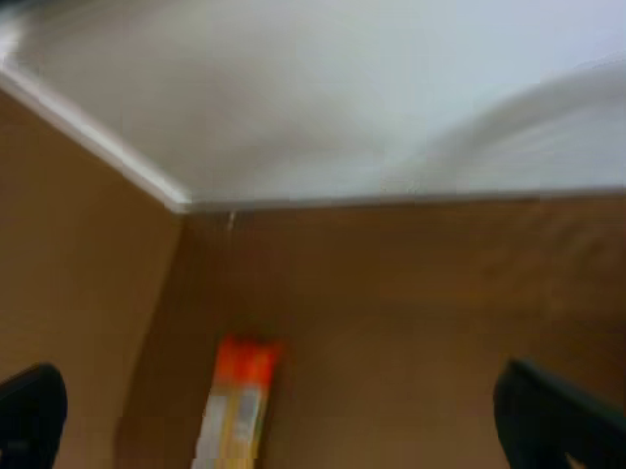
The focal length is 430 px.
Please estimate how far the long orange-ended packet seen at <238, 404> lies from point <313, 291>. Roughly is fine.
178 mm.

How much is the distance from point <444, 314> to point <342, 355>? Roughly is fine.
135 mm.

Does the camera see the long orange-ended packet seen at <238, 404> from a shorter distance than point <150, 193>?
Yes.

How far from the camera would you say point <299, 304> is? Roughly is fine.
596 mm.

